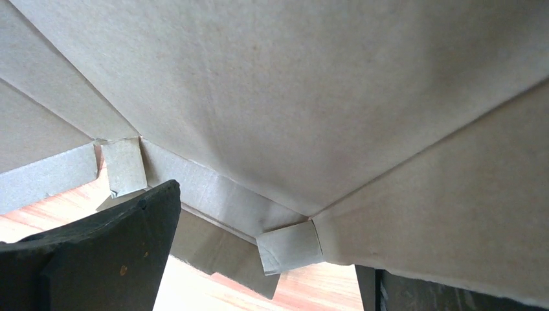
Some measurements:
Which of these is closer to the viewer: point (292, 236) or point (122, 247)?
Point (122, 247).
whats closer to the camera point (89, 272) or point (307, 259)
Point (89, 272).
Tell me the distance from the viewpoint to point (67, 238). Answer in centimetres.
~7.4cm.
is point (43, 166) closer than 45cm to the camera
Yes.
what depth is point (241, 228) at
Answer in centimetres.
~18.3cm.
